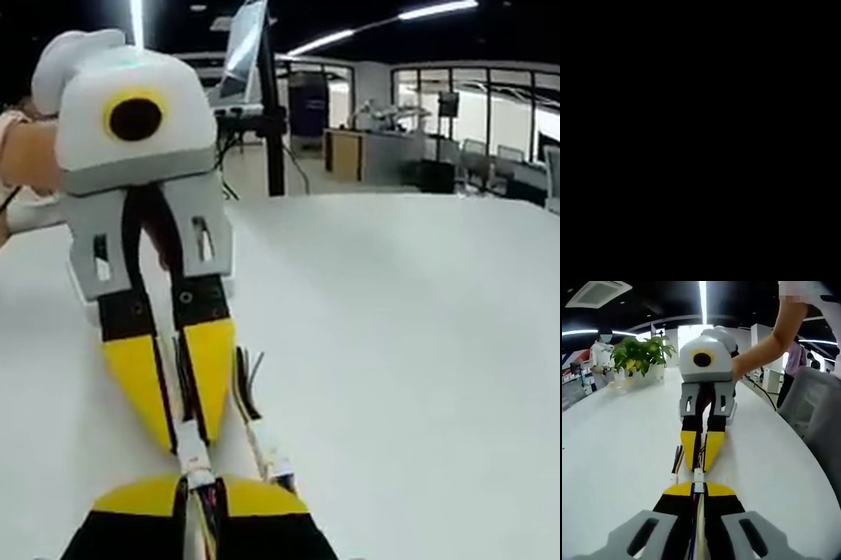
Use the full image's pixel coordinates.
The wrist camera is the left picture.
Comparing how far the point at (435, 341) and the white connector at (191, 454) are from the camera, the farther is the point at (435, 341).
By my estimate, the point at (468, 188) is 4.713 m from the camera.
Seen from the camera, the point at (58, 47) lies at a depth of 0.129 m.
